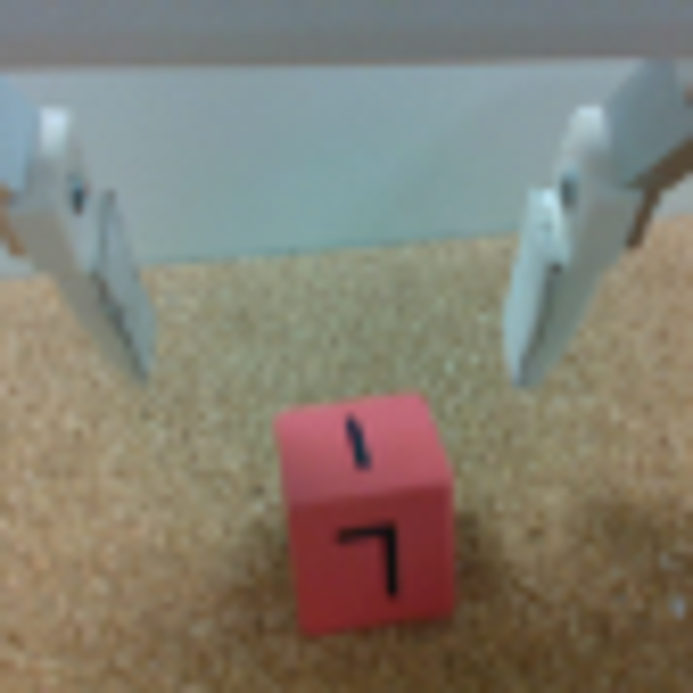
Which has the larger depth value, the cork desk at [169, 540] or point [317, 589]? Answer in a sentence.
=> Measured from the camera, the farther of the cork desk at [169, 540] and point [317, 589] is the cork desk at [169, 540].
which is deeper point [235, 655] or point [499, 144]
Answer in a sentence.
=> Ranking point [235, 655] and point [499, 144] by depth, the farther comes out as point [499, 144].
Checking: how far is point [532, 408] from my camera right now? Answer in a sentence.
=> Measured from the camera, point [532, 408] is 10.0 inches away.
